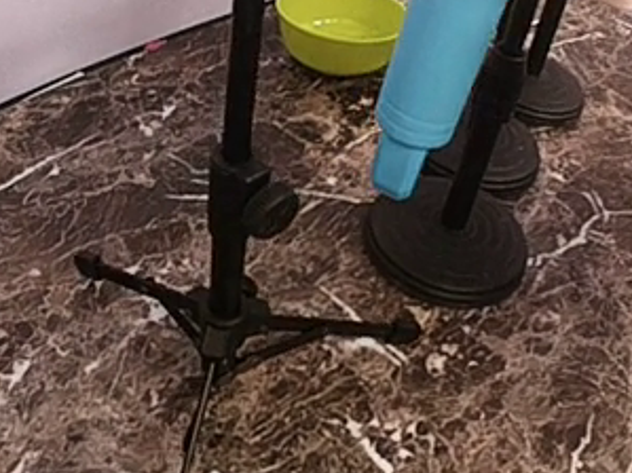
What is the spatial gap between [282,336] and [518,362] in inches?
5.53

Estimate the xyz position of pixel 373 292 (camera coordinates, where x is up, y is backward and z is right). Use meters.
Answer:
(-0.034, -0.438, 0.035)

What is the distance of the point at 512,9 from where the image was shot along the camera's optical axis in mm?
349

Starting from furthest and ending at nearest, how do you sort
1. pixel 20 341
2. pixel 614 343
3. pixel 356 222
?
pixel 356 222
pixel 614 343
pixel 20 341

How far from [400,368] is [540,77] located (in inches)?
13.79

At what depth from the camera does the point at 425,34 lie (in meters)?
0.260

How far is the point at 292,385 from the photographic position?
0.384 metres

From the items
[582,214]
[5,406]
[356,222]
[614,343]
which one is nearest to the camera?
[5,406]

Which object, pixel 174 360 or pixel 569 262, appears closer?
pixel 174 360

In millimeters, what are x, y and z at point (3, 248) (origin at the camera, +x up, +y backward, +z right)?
(-4, -428, -196)

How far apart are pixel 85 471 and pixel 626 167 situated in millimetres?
481

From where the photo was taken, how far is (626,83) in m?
0.684

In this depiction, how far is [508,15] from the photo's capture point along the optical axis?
0.355m

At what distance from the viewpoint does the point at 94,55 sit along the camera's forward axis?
1.995 ft

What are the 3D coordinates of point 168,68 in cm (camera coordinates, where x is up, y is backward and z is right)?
(14.1, -58.7, -12.2)

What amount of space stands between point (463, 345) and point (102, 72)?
1.200 ft

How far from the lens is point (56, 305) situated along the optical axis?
0.403m

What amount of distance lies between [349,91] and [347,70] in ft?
0.060

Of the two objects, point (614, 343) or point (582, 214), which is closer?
point (614, 343)

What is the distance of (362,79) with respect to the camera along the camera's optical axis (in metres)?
0.610

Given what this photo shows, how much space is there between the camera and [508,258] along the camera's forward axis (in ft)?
1.482

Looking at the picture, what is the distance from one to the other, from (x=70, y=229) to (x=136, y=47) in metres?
0.256

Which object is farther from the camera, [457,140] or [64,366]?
[457,140]
